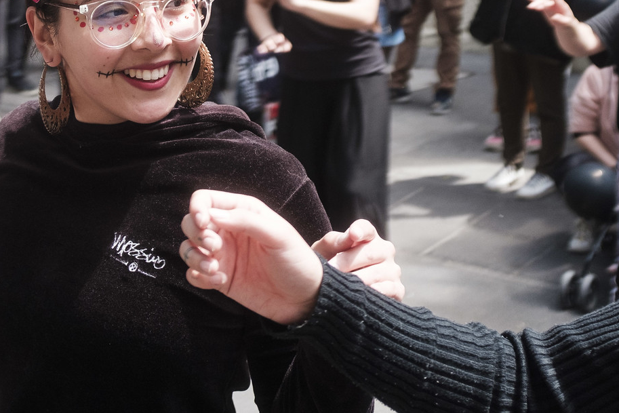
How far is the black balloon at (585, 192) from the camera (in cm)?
523.8
